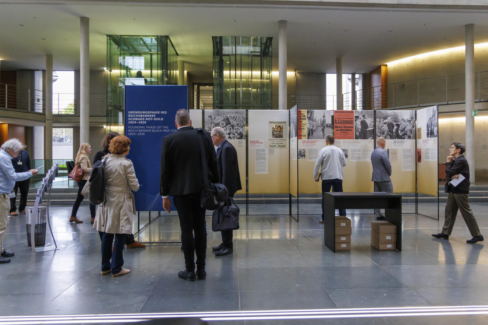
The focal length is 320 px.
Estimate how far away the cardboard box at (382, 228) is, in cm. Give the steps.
Opposite edges: (371, 227), (396, 227)
Actual size ≈ 36.6 cm
Size in the image = 396 - 371 = 25 px
Depth = focal length × actual size / size in the image = 320 × 36.6 / 25 = 468.5 cm
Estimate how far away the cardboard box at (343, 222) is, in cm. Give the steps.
Opposite edges: (335, 221), (350, 221)
Actual size ≈ 22.4 cm
Size in the image = 350 - 335 = 15 px
Depth = focal length × actual size / size in the image = 320 × 22.4 / 15 = 477.9 cm
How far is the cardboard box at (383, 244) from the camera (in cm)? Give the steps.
Opposite edges: (370, 243), (395, 246)
Actual size ≈ 36.3 cm
Size in the image = √((395 - 370)² + (246 - 243)²) = 25 px
Depth = focal length × actual size / size in the image = 320 × 36.3 / 25 = 464.6 cm
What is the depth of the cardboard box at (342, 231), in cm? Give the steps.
Opposite edges: (334, 230), (351, 230)
Actual size ≈ 24.1 cm
Size in the image = 351 - 334 = 17 px
Depth = focal length × actual size / size in the image = 320 × 24.1 / 17 = 453.6 cm
